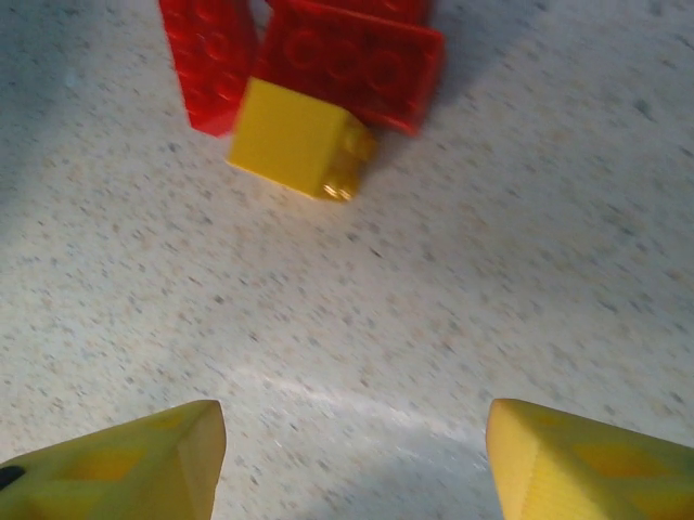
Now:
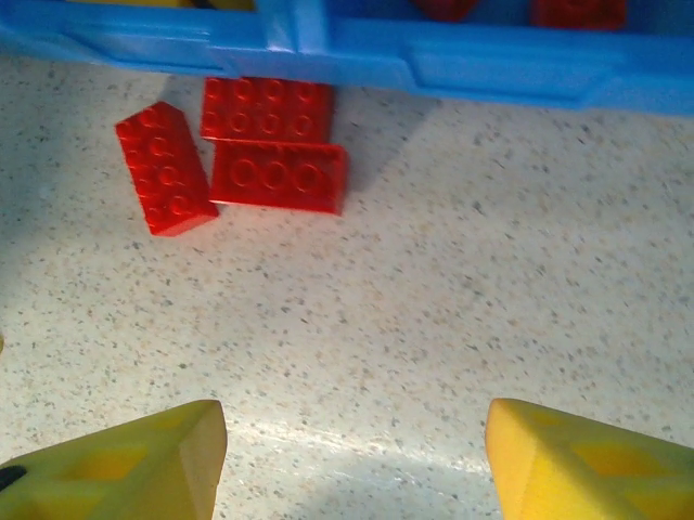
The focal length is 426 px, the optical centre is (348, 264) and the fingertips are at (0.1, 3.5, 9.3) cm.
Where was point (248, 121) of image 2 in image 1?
out of view
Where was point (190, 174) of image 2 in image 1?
[242, 49]
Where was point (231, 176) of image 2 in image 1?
[289, 51]
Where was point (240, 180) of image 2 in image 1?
[299, 59]
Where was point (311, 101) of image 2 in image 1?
out of view
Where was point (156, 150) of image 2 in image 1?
[203, 11]
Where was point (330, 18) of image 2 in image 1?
out of view
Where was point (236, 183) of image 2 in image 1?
[294, 63]
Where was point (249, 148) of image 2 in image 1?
[317, 18]
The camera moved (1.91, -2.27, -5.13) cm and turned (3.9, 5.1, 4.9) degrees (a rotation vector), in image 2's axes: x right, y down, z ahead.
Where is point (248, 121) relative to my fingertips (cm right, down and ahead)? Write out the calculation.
Same point in image 1: out of view, so can't triangulate
Estimated depth ≈ 20.2 cm
Right of the camera = (x - centre x) * depth / focal length = (248 - 348) * 20.2 / 426 = -4.7 cm
Down from the camera = (y - centre y) * depth / focal length = (121 - 264) * 20.2 / 426 = -6.8 cm
Offset = (right, down, depth) - fingertips = (-4.7, -6.8, 20.2) - (0.1, 3.5, 9.3) = (-4.8, -10.3, 10.9) cm
Would closing now pinch that exact spot? no
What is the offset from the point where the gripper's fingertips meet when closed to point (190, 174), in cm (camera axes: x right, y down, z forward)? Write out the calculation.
Same point in image 1: (242, 49)
Lens distortion: small
With the camera's turn undone = (242, 49) rotated by (-3.9, -5.1, -4.9) degrees = (188, 90)
Shift in y = 90 - 174 = -84 px
Pixels from centre = 90 - 264 = -174 px
Depth = (focal length * move down - pixels from centre * move ahead) / shift = (426 * (-2.27) - (-174) * (-5.13)) / (-84) = (-967.02 - 892.62) / (-84) = -1859.64 / (-84) = 22.1 cm
Right of the camera = (x - centre x) * depth / focal length = (190 - 348) * 22.1 / 426 = -8.2 cm
Down from the camera = (y - centre y) * depth / focal length = (174 - 264) * 22.1 / 426 = -4.7 cm
Offset = (right, down, depth) - fingertips = (-8.2, -4.7, 22.1) - (0.1, 3.5, 9.3) = (-8.3, -8.2, 12.8) cm
Would closing now pinch that exact spot? no
